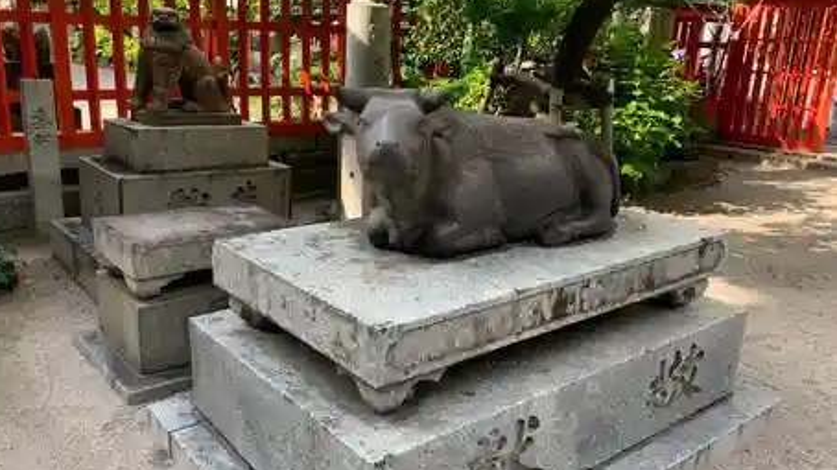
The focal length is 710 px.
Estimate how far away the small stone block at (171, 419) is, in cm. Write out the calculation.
Opposite edges: (150, 403), (170, 454)
Physical size ≈ 24.3 cm
Size in pixels = √((170 - 150)² + (454 - 403)²) = 55 px
Distance from the camera = focal length × physical size / size in pixels = 710 × 24.3 / 55 = 313.7 cm
